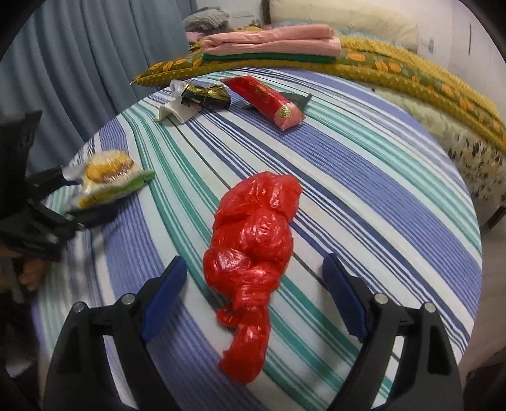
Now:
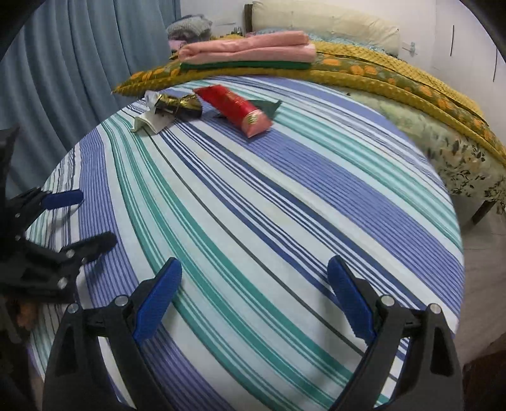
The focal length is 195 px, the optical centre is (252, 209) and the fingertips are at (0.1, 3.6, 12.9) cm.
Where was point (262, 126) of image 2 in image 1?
[295, 120]
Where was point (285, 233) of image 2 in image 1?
[322, 229]
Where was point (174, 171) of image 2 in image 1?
[204, 162]
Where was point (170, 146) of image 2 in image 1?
[199, 137]
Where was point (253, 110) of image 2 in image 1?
[285, 103]
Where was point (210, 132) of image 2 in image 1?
[240, 124]
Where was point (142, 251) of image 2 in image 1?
[171, 242]
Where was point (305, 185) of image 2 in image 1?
[340, 181]
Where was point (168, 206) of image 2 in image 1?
[199, 196]
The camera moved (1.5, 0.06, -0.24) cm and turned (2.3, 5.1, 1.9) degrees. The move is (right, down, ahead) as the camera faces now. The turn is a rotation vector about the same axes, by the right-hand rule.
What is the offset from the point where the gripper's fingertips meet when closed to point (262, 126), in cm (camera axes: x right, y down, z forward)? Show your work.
Same point in image 1: (295, 120)
Lens distortion: too large to triangulate
Estimated depth ≈ 20.6 cm
Right of the camera ≈ 1.1 cm
Down from the camera ≈ -9.3 cm
From the fingertips = (right, down, depth) − fingertips = (1.1, -9.3, 20.6) − (0.1, 3.6, 12.9) = (1.0, -12.9, 7.7) cm
Would the fingertips close on that exact spot? no
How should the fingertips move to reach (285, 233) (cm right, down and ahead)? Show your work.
Same point in image 1: (322, 229)
Lens distortion: too large to triangulate
Estimated depth ≈ 13.8 cm
Right of the camera = (x − centre x) × depth ÷ focal length = (285 − 252) × 13.8 ÷ 195 = 2.3 cm
Down from the camera = (y − centre y) × depth ÷ focal length = (233 − 209) × 13.8 ÷ 195 = 1.7 cm
From the fingertips = (right, down, depth) − fingertips = (2.3, 1.7, 13.8) − (0.1, 3.6, 12.9) = (2.2, -1.9, 0.9) cm
Would the fingertips close on that exact spot? maybe
